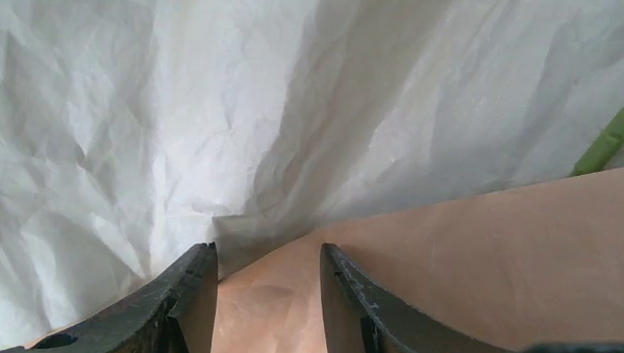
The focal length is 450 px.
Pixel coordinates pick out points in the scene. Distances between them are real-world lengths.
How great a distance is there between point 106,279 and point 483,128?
0.463ft

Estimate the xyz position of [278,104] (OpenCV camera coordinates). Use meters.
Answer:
(-0.011, -0.023, 0.143)

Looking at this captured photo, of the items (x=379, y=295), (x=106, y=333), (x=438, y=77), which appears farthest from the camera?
(x=438, y=77)

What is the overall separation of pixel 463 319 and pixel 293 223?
0.192 ft

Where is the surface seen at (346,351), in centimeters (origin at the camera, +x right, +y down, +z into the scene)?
(0.7, 3.7, 9.5)

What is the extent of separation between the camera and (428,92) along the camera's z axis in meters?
0.124

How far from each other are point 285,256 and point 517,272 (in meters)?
0.070

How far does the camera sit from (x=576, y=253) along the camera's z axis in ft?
0.367

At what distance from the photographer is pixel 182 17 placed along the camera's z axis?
0.152 metres

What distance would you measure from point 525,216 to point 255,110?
0.275 ft

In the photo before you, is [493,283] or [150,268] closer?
[493,283]

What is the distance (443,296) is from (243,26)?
10.3 cm

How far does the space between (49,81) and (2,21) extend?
3.1 cm

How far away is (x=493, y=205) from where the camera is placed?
12.0 centimetres

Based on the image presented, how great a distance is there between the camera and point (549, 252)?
11.5 centimetres

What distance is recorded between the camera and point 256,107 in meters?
0.146

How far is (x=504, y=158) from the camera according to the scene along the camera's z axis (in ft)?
0.383

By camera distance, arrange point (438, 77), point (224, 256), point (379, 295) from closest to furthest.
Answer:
1. point (379, 295)
2. point (438, 77)
3. point (224, 256)

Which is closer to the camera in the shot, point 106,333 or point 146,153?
point 106,333

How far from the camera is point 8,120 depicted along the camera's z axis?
16.6cm

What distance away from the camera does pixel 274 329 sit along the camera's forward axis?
159 millimetres

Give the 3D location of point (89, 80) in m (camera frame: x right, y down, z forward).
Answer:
(-0.083, -0.036, 0.162)
